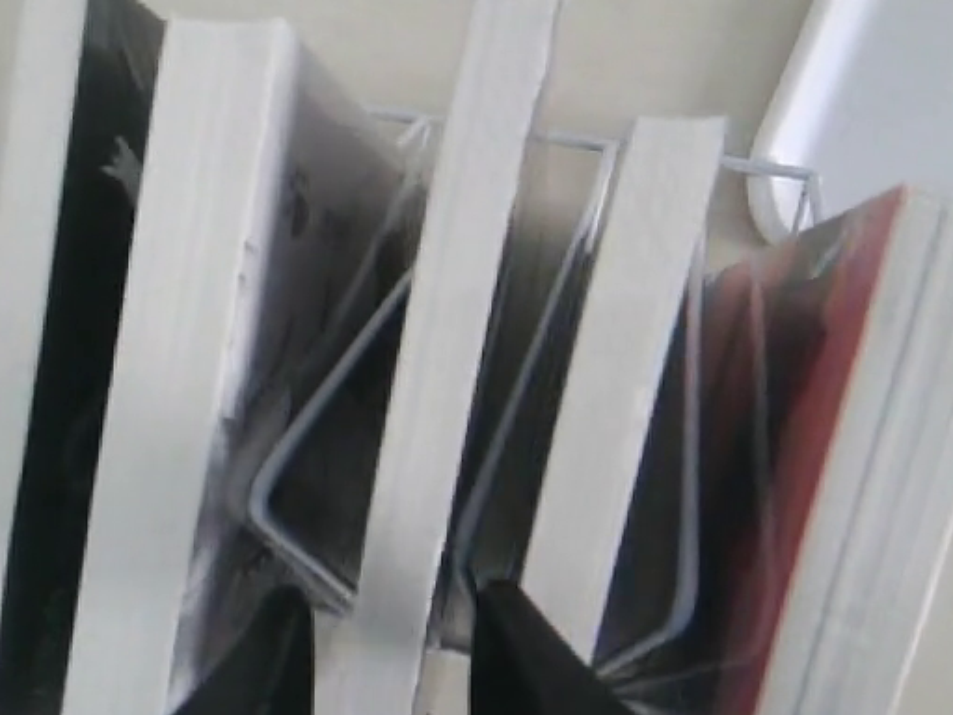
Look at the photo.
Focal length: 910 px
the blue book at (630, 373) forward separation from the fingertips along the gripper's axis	1.6 centimetres.
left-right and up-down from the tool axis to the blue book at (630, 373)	Right 3.2 centimetres, then up 3.3 centimetres.
